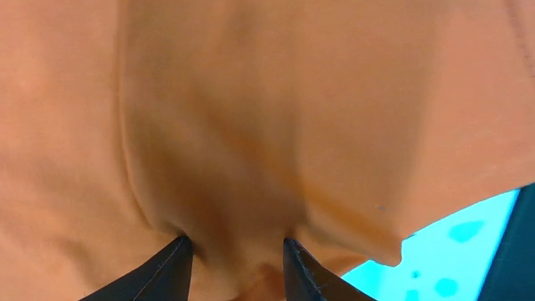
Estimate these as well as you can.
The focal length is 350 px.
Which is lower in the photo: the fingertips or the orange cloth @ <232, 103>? The fingertips.
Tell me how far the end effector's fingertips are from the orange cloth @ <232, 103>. 60 mm.
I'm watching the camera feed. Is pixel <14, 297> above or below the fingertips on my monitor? Below.
